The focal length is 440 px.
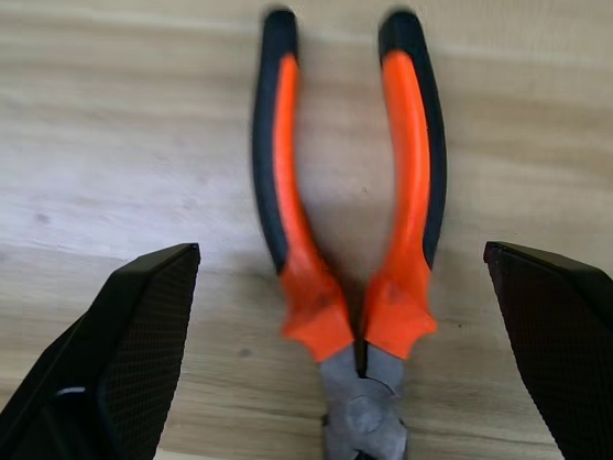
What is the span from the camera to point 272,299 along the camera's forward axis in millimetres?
135

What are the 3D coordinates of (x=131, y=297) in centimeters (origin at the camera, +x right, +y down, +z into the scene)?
(-2.8, 1.1, 6.9)

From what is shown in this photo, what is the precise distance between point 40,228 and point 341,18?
4.68 inches

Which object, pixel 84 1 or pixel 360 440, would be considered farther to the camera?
pixel 84 1

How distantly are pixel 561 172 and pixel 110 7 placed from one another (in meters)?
0.157

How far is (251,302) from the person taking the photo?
13.5 cm

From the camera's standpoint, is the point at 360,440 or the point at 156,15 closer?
the point at 360,440

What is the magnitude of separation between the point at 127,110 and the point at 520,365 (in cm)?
13.0

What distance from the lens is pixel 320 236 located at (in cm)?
13.6

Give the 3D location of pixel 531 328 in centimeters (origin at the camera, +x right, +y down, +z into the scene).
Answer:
(4.3, 1.9, 8.5)

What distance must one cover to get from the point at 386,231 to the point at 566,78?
7.8cm

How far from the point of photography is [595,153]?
0.457ft

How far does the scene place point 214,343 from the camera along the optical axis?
0.134 meters

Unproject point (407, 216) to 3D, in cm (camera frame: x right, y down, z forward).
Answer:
(2.8, -0.4, 12.2)

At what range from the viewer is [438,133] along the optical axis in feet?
0.405

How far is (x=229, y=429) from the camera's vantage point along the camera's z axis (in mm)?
133

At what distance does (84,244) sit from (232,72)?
0.073 metres

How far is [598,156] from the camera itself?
0.457 feet

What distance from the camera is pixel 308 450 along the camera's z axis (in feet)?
0.436
